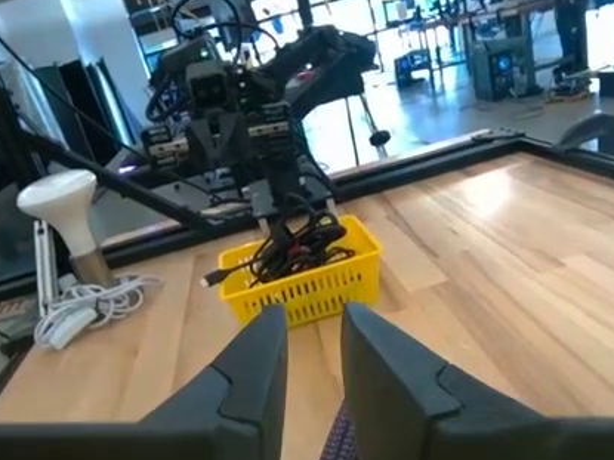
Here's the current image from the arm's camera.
the yellow basket at column 314, row 292 depth along approach from the gripper tips ... 297 millimetres
